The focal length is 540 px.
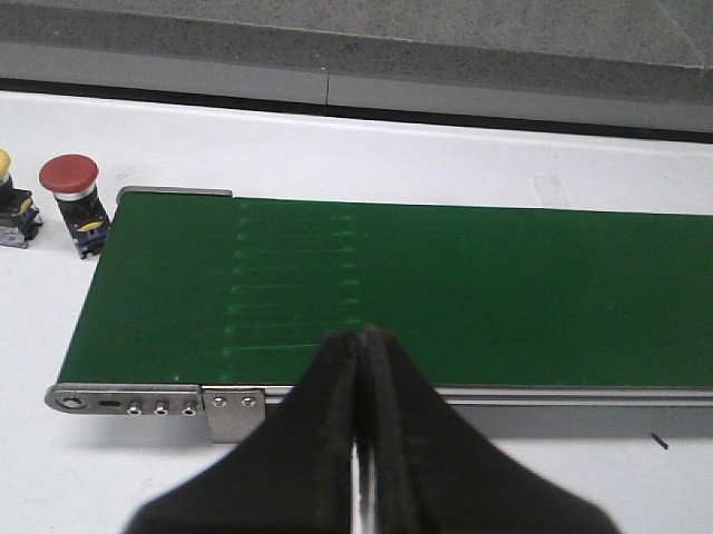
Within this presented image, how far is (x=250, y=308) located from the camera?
336mm

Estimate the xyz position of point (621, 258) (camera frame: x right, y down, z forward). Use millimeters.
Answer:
(189, 12, 395)

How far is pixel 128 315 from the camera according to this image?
32.5cm

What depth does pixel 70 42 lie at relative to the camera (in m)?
0.526

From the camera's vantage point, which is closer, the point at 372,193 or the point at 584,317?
the point at 584,317

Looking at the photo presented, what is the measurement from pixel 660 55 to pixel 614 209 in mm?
165

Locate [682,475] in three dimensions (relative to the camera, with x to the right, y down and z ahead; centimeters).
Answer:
(21.5, 15.4, 36.3)

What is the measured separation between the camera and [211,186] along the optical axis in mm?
500

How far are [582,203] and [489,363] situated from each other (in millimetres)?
276

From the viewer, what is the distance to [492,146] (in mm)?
583

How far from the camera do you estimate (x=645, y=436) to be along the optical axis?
1.246ft

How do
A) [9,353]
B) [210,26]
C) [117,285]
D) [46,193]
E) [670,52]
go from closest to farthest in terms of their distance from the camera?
[117,285] < [9,353] < [46,193] < [210,26] < [670,52]

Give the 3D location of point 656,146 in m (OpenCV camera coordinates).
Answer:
(0.333, -0.107, 0.613)

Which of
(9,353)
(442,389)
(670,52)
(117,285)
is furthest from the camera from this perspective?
(670,52)

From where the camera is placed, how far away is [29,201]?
42.0 centimetres

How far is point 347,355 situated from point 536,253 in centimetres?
31.7

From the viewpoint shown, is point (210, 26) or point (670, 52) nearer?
point (210, 26)

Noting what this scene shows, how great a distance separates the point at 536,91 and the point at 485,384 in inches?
14.33

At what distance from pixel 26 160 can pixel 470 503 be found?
54.5 centimetres

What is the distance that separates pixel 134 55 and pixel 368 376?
53.1 centimetres

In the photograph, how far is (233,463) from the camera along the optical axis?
0.224 feet

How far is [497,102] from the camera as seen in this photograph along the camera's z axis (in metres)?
0.585

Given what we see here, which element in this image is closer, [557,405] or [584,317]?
[557,405]
